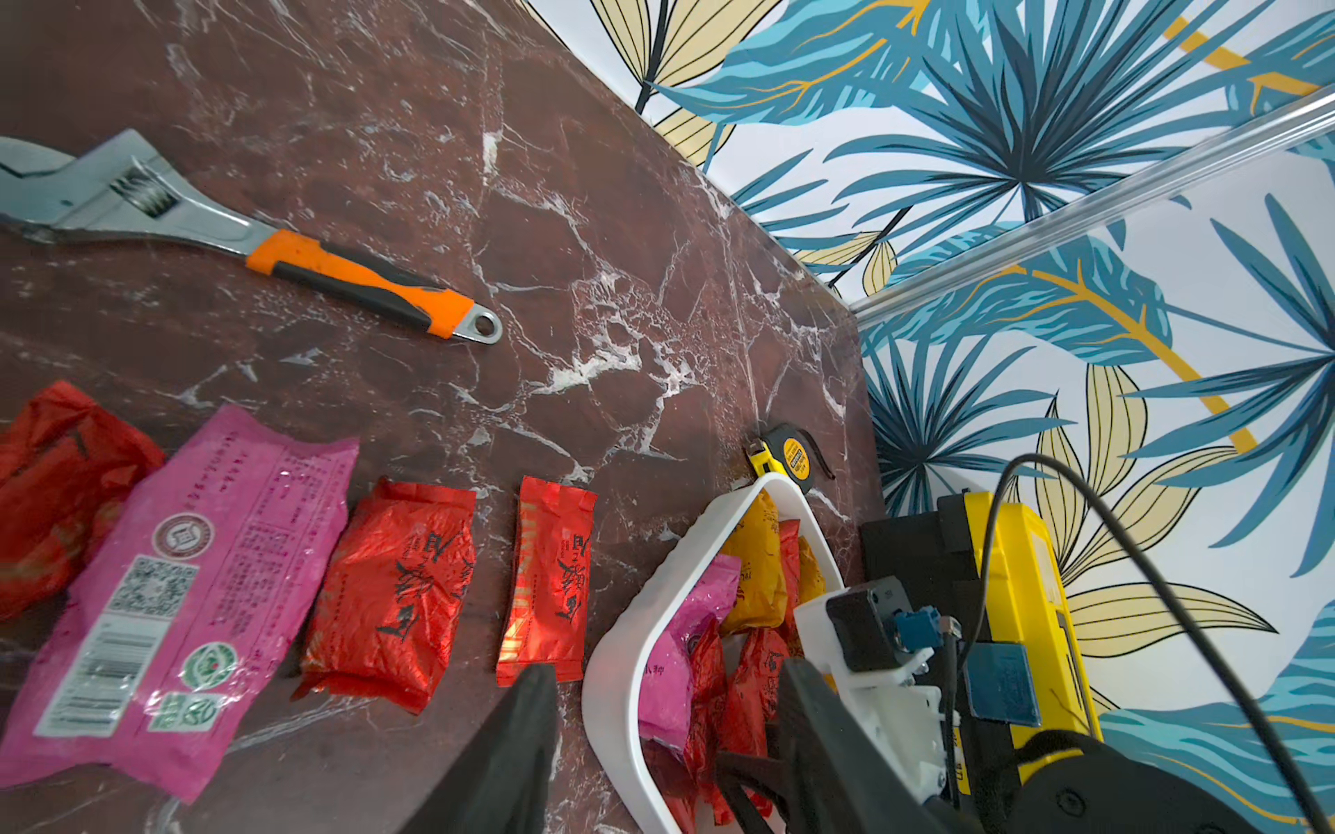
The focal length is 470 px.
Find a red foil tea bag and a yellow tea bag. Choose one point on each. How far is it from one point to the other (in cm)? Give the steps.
Red foil tea bag: pixel (549, 603), depth ≈ 27.4 cm
Yellow tea bag: pixel (753, 543), depth ≈ 34.7 cm
Offset across the image ≈ 13.4 cm
Depth offset = 34.7 - 27.4 = 7.3 cm
Straight-line distance = √(offset across the image² + depth offset²) = √(13.4² + 7.3²) = 15.3 cm
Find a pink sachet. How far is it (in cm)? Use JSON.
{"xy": [192, 595], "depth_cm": 16.5}
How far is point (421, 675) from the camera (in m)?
0.199
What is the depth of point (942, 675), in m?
0.210
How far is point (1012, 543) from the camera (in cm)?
49.1
